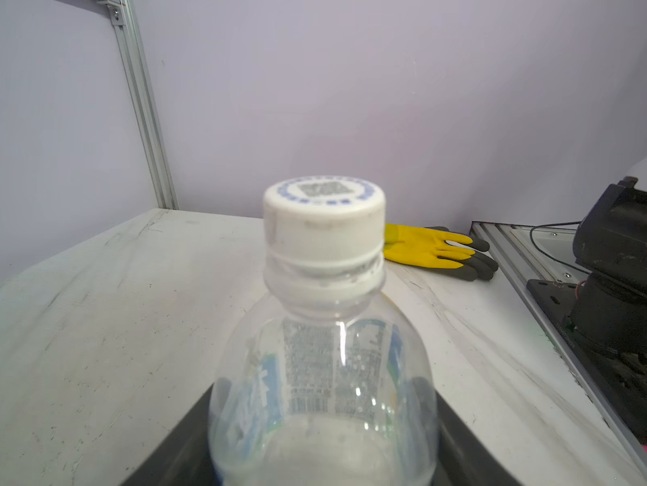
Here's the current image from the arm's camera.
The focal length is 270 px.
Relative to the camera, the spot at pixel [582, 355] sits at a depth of 27.7 centimetres.
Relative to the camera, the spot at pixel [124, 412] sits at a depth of 22.7 centimetres.
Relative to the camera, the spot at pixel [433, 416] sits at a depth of 7.7 centimetres.
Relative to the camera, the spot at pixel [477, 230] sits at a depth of 56.1 centimetres.
